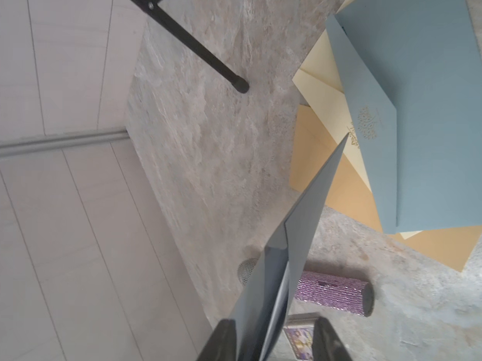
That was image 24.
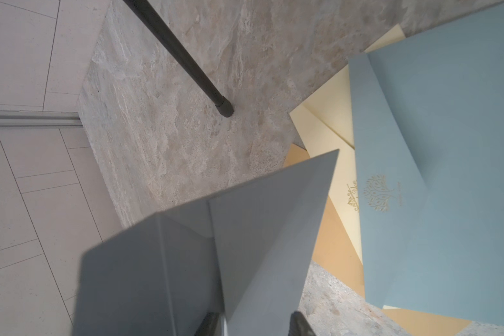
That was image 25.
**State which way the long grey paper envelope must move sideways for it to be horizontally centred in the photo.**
Left.

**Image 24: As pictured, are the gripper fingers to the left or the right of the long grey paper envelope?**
Left.

